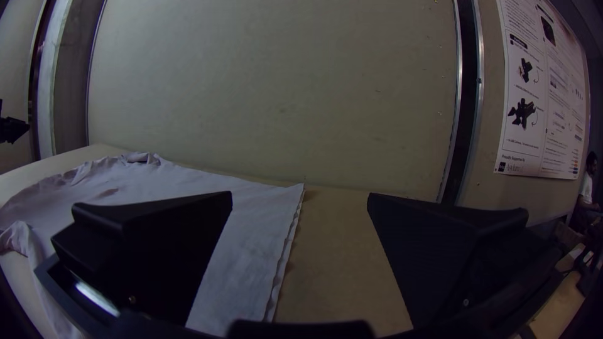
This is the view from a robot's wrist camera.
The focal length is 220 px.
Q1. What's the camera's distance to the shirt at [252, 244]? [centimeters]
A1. Roughly 28.9 centimeters.

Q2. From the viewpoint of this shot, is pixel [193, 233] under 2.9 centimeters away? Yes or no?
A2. No.

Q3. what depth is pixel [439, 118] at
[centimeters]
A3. Roughly 51.3 centimeters.

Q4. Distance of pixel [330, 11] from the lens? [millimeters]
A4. Roughly 505 millimeters.

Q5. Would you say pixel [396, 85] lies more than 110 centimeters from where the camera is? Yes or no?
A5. No.

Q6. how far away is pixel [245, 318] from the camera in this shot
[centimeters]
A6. Roughly 15.8 centimeters.

